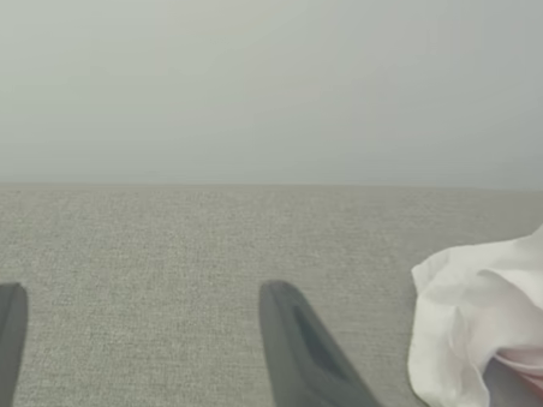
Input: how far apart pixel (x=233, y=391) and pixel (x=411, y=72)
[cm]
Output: 42.4 cm or so.
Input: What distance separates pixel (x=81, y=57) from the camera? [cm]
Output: Maybe 56.0 cm.
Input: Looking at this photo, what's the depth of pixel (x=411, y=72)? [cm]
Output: Somewhere near 58.9 cm.
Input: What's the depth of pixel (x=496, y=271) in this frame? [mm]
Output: The camera is 236 mm from pixel (x=496, y=271).
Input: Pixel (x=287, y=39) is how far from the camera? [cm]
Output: Estimated at 56.7 cm.
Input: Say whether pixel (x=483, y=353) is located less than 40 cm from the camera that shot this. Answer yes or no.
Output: yes
